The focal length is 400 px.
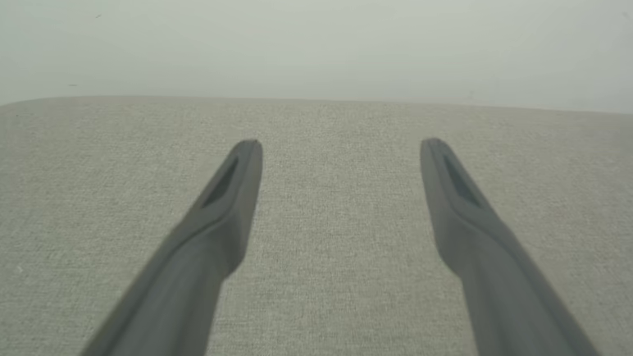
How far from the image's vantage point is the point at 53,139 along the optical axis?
39.4cm

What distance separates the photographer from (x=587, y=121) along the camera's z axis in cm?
44.4

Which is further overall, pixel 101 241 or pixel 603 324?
pixel 101 241

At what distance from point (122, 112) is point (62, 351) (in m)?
0.276

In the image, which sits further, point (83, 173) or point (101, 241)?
point (83, 173)

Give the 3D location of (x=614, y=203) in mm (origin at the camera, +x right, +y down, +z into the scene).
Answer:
(248, 22, 319)

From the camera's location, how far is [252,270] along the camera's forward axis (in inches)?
10.54

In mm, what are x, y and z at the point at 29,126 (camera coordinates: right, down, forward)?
(-285, -52, 419)

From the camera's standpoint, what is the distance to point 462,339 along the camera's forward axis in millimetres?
231

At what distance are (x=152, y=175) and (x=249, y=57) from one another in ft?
1.070

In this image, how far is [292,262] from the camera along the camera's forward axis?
10.69 inches

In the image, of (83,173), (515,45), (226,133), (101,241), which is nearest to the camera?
(101,241)

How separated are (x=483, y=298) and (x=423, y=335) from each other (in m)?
0.181

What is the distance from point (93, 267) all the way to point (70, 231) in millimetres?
42

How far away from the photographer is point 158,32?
59.5 centimetres

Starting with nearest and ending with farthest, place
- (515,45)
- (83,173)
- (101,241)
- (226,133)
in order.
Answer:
(101,241) < (83,173) < (226,133) < (515,45)

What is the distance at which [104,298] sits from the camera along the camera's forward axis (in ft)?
0.828

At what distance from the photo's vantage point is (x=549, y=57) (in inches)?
23.68

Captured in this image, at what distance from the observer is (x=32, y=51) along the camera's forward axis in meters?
0.617

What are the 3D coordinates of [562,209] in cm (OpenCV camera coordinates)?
(19.7, 2.6, 31.2)

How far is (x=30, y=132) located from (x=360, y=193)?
0.328 meters

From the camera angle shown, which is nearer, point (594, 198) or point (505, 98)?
point (594, 198)

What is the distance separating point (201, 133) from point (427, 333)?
0.277 metres
